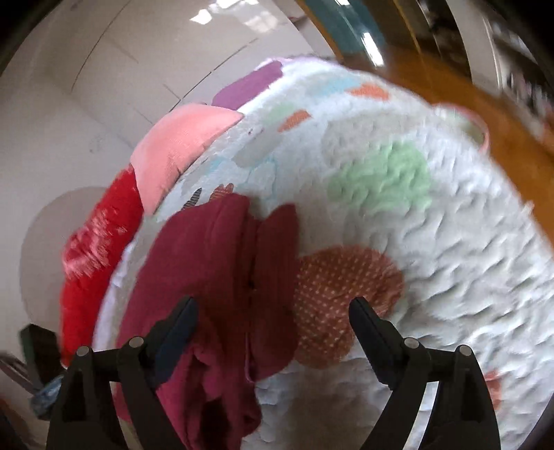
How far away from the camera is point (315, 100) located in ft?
1.02

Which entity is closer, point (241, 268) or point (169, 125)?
point (241, 268)

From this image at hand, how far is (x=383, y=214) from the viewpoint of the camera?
0.14 metres

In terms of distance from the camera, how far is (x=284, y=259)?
0.17 meters

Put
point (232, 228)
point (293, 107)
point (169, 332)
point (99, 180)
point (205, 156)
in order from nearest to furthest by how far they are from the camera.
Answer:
point (169, 332) → point (232, 228) → point (293, 107) → point (205, 156) → point (99, 180)

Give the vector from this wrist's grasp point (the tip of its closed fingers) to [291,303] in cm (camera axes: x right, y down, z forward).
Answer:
(1.2, 1.4, 2.9)

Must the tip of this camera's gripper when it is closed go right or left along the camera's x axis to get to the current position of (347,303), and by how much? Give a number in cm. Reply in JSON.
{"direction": "right", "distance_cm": 4.8}

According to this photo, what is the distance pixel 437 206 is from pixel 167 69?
2406mm

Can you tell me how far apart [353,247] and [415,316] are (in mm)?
67

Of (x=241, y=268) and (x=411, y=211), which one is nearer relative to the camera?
(x=411, y=211)

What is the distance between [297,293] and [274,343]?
0.140 feet

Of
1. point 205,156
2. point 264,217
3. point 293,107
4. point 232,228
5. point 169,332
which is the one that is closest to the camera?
point 169,332

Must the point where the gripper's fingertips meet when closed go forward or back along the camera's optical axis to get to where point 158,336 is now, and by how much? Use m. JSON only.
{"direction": "back", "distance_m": 0.058}

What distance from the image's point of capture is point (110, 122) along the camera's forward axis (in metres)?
1.70

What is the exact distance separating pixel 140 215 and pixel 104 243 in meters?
0.19

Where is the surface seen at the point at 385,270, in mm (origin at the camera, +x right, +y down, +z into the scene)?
(73, 21, 125)

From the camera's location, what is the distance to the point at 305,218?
0.623 ft

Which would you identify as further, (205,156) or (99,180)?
(99,180)

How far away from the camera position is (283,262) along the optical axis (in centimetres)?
17.4

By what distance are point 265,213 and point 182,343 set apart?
6.73 inches

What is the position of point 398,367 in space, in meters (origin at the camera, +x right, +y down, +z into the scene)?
(0.046, 0.048, 0.058)

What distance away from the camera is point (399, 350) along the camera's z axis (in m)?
0.06

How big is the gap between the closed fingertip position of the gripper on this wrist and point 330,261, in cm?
5.1

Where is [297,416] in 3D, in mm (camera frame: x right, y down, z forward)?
(16, 122, 107)

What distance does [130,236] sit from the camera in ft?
2.15

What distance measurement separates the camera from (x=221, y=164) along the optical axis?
41.5 cm

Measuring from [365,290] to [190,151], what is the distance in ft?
1.95
